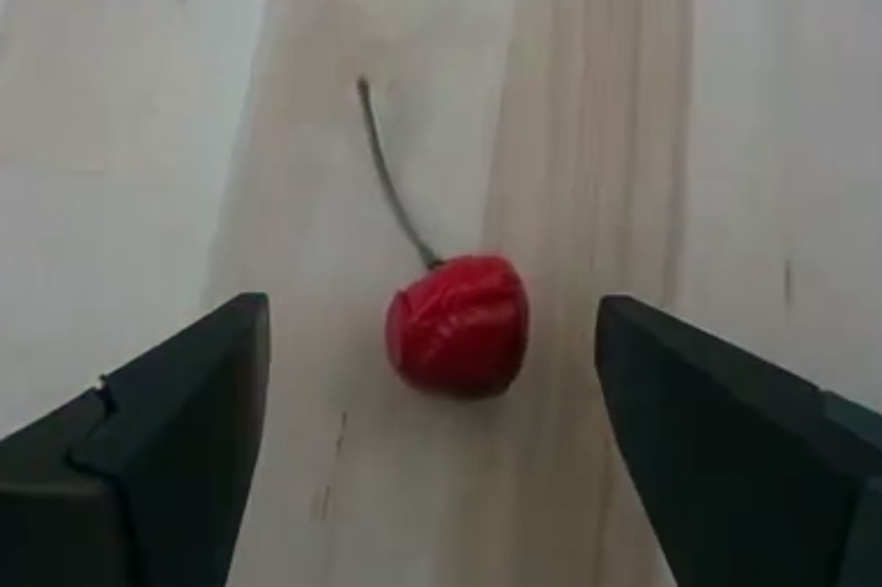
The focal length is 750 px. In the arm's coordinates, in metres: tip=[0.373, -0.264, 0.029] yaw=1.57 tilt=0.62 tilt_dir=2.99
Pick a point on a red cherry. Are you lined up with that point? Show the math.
Red cherry: pixel (459, 323)
Spot straight below the gripper: (436, 325)
Error right in the picture ≈ 0.002 m
Error up in the picture ≈ 0.000 m
Picture right, in the arm's axes = (cos(yaw), sin(yaw)) = (cos(1.57), sin(1.57)) = (0.001, 1.000)
Picture up, in the arm's axes = (-sin(yaw), cos(yaw)) = (-1.000, 0.001)
Move = error right × picture right + error up × picture up = 0.002 × (0.001, 1.000) + 0.000 × (-1.000, 0.001) = (0.000, 0.002) m
New position = tip + move = (0.373, -0.264) + (0.000, 0.002) = (0.373, -0.262) m
Distance to move = √(0.000² + 0.002²) = 0.002 m
Lined up (within 0.02 m)? 0.002 < 0.02, so yes
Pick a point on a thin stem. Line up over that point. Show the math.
Thin stem: pixel (383, 173)
Spot straight below the gripper: (436, 325)
Error right in the picture ≈ -0.007 m
Error up in the picture ≈ 0.027 m
Picture right, in the arm's axes = (cos(yaw), sin(yaw)) = (cos(1.57), sin(1.57)) = (0.001, 1.000)
Picture up, in the arm's axes = (-sin(yaw), cos(yaw)) = (-1.000, 0.001)
Move = error right × picture right + error up × picture up = -0.007 × (0.001, 1.000) + 0.027 × (-1.000, 0.001) = (-0.027, -0.007) m
New position = tip + move = (0.373, -0.264) + (-0.027, -0.007) = (0.346, -0.271) m
Distance to move = √((-0.027)² + (-0.007)²) = 0.028 m
Lined up already (within 0.02 m)? 0.028 ≥ 0.02, so no
